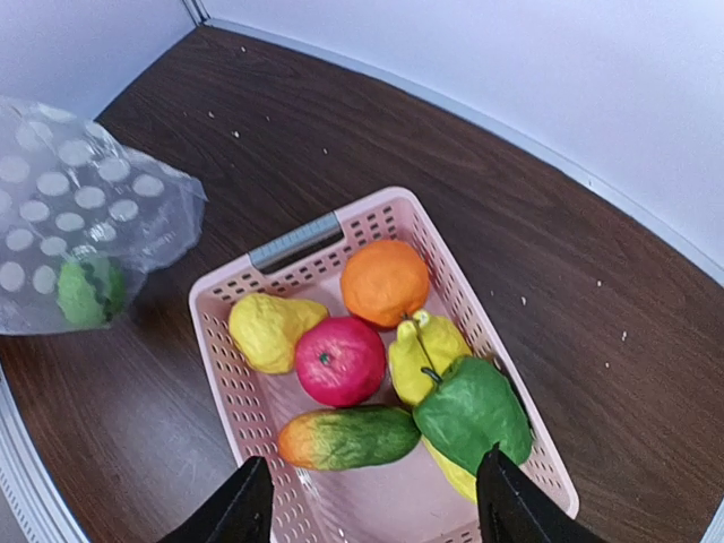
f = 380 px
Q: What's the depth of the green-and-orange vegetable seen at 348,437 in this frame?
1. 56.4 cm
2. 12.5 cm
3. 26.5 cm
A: 3
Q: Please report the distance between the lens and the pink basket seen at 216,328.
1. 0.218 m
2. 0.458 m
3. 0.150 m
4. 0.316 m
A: 4
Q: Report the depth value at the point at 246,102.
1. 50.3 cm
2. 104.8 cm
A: 1
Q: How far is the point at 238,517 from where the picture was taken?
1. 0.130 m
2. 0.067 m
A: 2
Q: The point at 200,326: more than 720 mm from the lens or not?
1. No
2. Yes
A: 1
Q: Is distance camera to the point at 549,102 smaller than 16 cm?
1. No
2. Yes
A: 1
